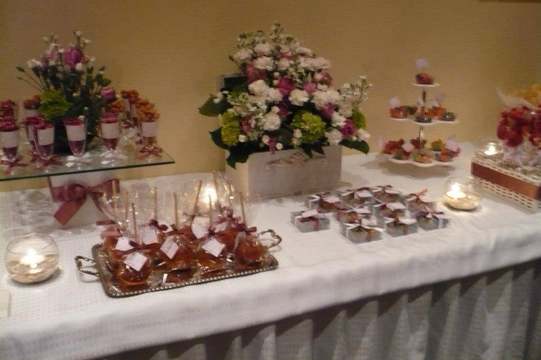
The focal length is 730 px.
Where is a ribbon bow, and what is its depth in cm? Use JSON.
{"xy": [77, 197], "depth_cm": 182.5}
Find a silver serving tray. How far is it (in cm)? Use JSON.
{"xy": [161, 275], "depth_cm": 164.6}
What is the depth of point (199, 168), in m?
2.333
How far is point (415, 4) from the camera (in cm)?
245.1
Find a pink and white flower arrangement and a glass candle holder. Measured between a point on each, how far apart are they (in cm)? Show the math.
Pink and white flower arrangement: at (285, 100), depth ≈ 196.6 cm
Glass candle holder: at (31, 258), depth ≈ 162.7 cm
Gap in the image plane ≈ 68.9 cm
Depth gap = 196.6 - 162.7 = 33.9 cm
Straight-line distance = √(gap in the image plane² + depth gap²) = √(68.9² + 33.9²) = 76.8 cm
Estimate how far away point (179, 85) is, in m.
2.202
